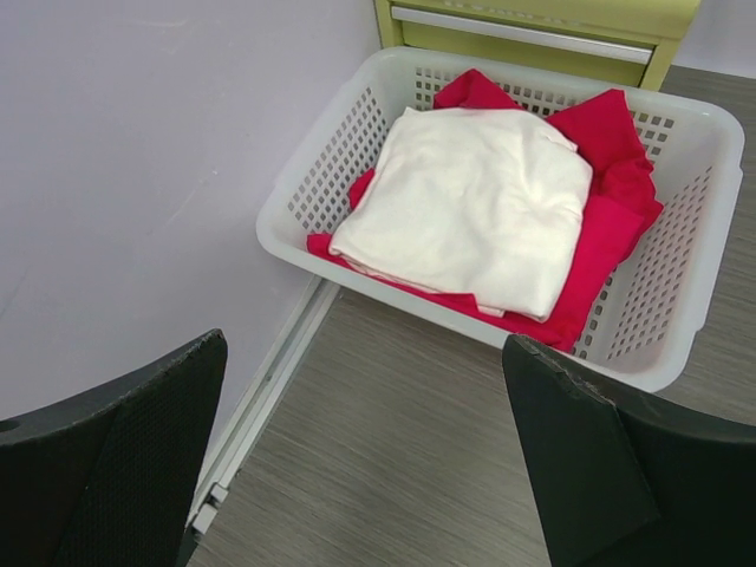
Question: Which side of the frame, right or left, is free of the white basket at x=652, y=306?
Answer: left

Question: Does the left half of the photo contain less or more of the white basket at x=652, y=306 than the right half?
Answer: less

